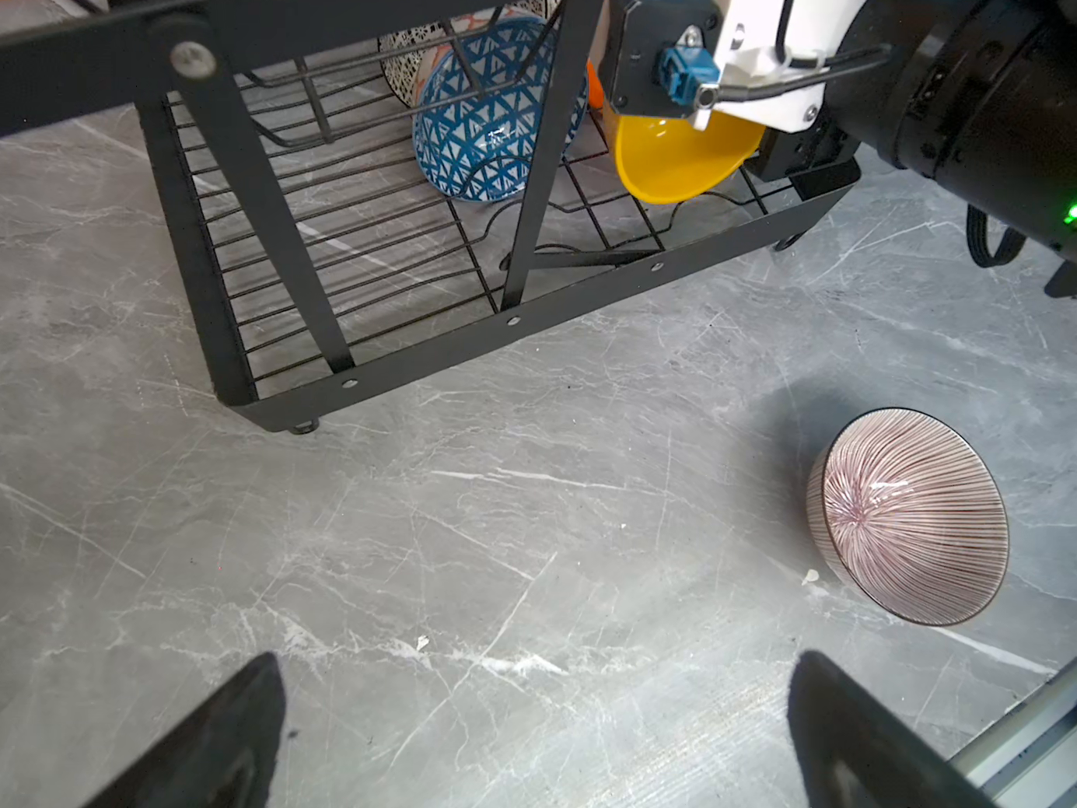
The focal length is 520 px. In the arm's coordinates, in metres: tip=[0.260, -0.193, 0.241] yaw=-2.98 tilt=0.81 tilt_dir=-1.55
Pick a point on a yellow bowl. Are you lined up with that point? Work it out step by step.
Yellow bowl: pixel (676, 162)
Where the gripper would land if lowered straight down: (490, 611)
Error right in the image ~ 0.097 m
Error up in the image ~ 0.231 m
Image right, in the arm's axes = (cos(yaw), sin(yaw)) = (cos(-2.98), sin(-2.98)) = (-0.987, -0.161)
Image up, in the arm's axes = (-sin(yaw), cos(yaw)) = (0.161, -0.987)
Move = error right * image right + error up * image up = 0.097 * (-0.987, -0.161) + 0.231 * (0.161, -0.987) = (-0.059, -0.244) m
New position = tip + move = (0.260, -0.193) + (-0.059, -0.244) = (0.201, -0.437) m
Length of the move = sqrt((-0.059)**2 + (-0.244)**2) = 0.251 m
Lined up (within 0.02 m)? 0.251 >= 0.02, so no
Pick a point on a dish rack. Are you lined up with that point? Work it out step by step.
Dish rack: pixel (354, 282)
Where the gripper would land if lowered straight down: (490, 611)
Error right in the image ~ -0.097 m
Error up in the image ~ 0.195 m
Image right, in the arm's axes = (cos(yaw), sin(yaw)) = (cos(-2.98), sin(-2.98)) = (-0.987, -0.161)
Image up, in the arm's axes = (-sin(yaw), cos(yaw)) = (0.161, -0.987)
Move = error right * image right + error up * image up = -0.097 * (-0.987, -0.161) + 0.195 * (0.161, -0.987) = (0.127, -0.177) m
New position = tip + move = (0.260, -0.193) + (0.127, -0.177) = (0.387, -0.370) m
Length of the move = sqrt(0.127**2 + (-0.177)**2) = 0.218 m
Lined up (within 0.02 m)? 0.218 >= 0.02, so no
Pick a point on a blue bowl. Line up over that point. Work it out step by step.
Blue bowl: pixel (473, 136)
Where the gripper would land if lowered straight down: (490, 611)
Error right in the image ~ -0.021 m
Error up in the image ~ 0.294 m
Image right, in the arm's axes = (cos(yaw), sin(yaw)) = (cos(-2.98), sin(-2.98)) = (-0.987, -0.161)
Image up, in the arm's axes = (-sin(yaw), cos(yaw)) = (0.161, -0.987)
Move = error right * image right + error up * image up = -0.021 * (-0.987, -0.161) + 0.294 * (0.161, -0.987) = (0.068, -0.287) m
New position = tip + move = (0.260, -0.193) + (0.068, -0.287) = (0.328, -0.480) m
Length of the move = sqrt(0.068**2 + (-0.287)**2) = 0.295 m
Lined up to begin with (within 0.02 m)? 0.295 >= 0.02, so no
